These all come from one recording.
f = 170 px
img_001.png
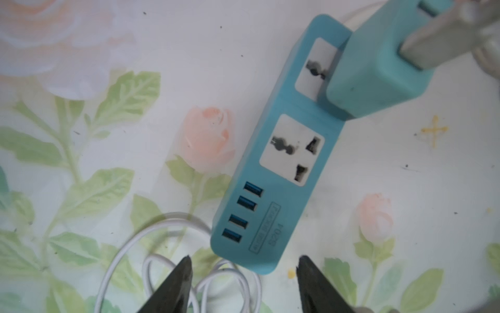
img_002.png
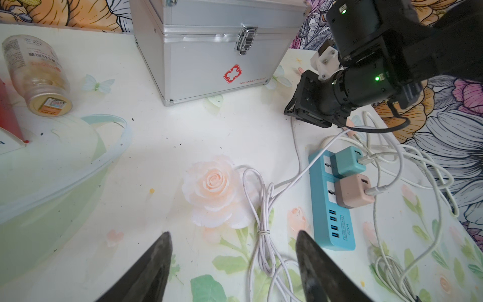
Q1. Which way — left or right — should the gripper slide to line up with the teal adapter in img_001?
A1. right

